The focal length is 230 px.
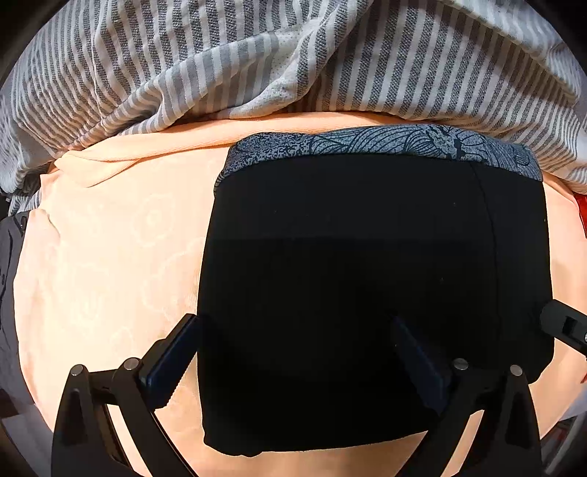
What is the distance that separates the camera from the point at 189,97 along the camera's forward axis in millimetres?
171

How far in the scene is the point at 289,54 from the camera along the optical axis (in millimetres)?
151

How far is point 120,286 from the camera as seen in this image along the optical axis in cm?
17.9

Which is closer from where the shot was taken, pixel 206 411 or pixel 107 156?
pixel 206 411

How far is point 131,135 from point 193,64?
131 millimetres

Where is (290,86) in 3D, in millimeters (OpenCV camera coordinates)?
(-1, -147, 170)

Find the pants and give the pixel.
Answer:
[367,257]

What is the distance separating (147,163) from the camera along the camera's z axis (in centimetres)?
21.8

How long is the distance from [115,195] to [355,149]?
0.890 ft

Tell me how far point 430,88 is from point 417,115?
0.04m

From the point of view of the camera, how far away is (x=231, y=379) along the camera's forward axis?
0.11m

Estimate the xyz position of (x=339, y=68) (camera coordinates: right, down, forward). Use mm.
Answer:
(46, -170, 164)

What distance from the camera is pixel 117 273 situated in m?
0.18

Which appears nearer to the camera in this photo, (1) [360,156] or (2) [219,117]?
(1) [360,156]

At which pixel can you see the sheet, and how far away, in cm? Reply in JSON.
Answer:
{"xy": [110, 257], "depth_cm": 18.8}

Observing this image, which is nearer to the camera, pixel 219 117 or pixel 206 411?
pixel 206 411

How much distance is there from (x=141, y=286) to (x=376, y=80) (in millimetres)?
302

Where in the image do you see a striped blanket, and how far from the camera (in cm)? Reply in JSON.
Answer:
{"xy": [294, 55], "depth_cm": 15.0}

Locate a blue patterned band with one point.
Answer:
(385, 143)

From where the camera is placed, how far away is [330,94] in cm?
19.4

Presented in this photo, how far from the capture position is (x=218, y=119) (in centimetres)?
21.7
